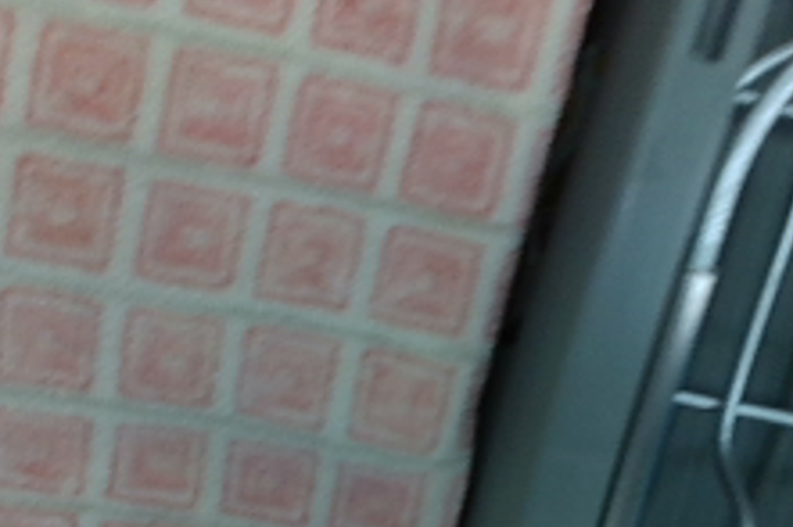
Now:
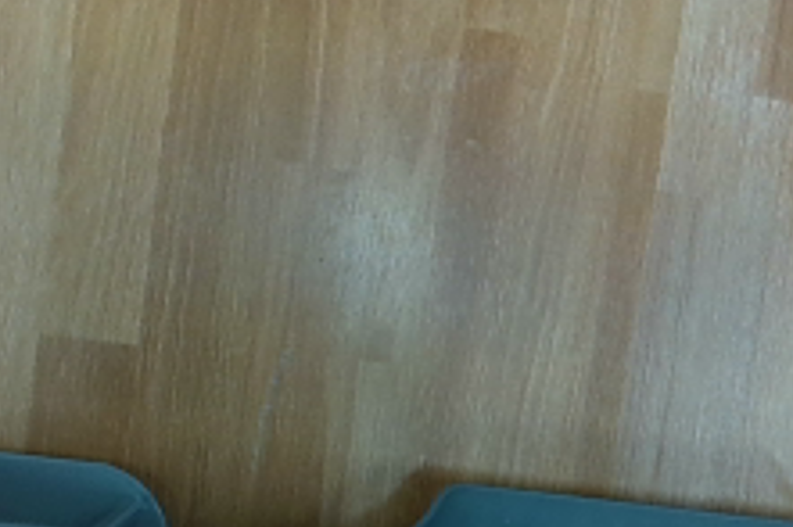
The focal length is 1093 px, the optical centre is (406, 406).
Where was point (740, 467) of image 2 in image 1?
out of view
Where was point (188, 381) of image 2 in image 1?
out of view
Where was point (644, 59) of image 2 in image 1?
out of view
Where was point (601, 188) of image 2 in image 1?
out of view
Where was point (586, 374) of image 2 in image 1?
out of view
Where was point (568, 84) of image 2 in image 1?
out of view
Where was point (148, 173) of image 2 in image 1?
out of view
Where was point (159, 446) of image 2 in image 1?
out of view
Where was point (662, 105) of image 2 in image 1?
out of view
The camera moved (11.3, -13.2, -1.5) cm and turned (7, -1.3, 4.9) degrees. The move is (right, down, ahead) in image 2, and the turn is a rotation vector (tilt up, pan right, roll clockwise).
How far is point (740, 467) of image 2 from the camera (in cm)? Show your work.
Match in image 1: out of view, so can't triangulate
Depth by eye ≈ 35.0 cm
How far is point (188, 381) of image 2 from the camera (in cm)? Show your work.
Match in image 1: out of view, so can't triangulate
Depth by eye ≈ 31.9 cm
